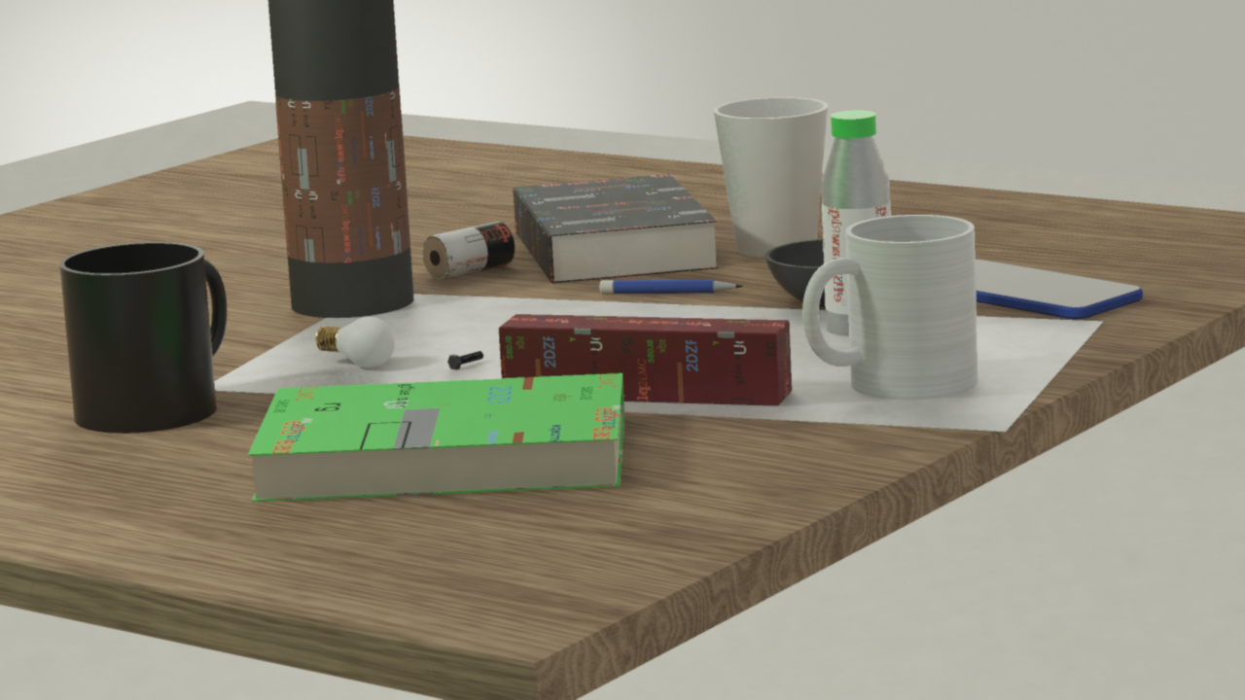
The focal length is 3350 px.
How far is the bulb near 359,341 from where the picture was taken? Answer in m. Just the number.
2.20

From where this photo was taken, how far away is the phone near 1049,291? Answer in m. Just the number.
2.30

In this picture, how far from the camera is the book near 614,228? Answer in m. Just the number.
2.43

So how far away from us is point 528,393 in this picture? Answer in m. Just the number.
2.03

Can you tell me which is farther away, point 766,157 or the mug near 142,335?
point 766,157

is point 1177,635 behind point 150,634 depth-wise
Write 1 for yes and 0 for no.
1

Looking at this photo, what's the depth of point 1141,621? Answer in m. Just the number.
4.41

